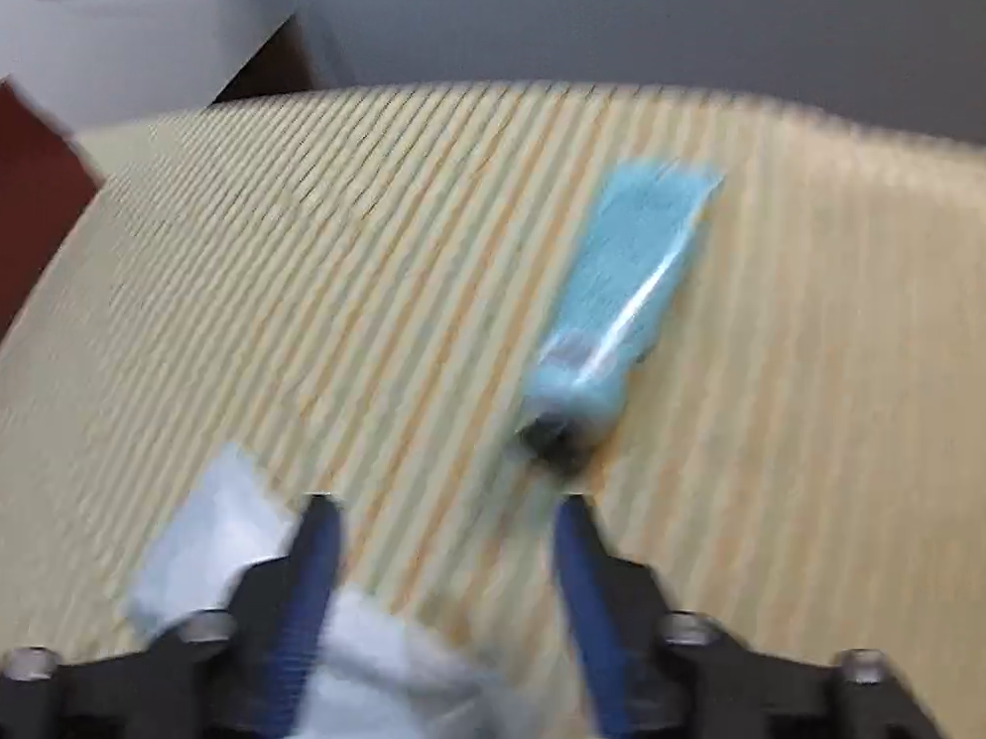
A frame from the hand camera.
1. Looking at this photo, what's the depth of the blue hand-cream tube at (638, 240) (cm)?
15.4 centimetres
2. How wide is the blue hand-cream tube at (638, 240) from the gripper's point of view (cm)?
2.7 centimetres
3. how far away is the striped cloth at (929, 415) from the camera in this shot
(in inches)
4.8 inches
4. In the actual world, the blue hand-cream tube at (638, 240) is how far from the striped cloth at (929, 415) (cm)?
9.5 centimetres
